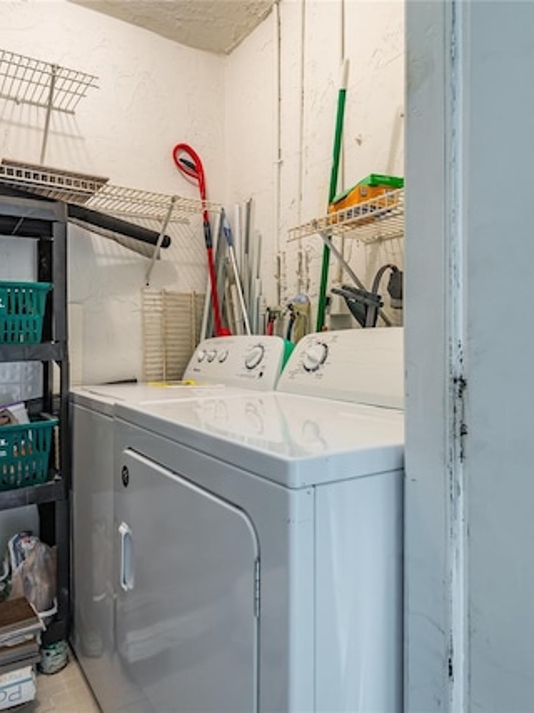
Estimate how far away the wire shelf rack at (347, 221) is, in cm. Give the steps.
Edge pixels: (289, 240), (404, 201)
Actual span ≈ 39.9 cm
Apparent span = sqrt((404 - 289)^2 + (240 - 201)^2) = 121 px
Focal length ≈ 470 px
Depth = focal length * actual span / apparent span = 470 * 39.9 / 121 = 155.0 cm
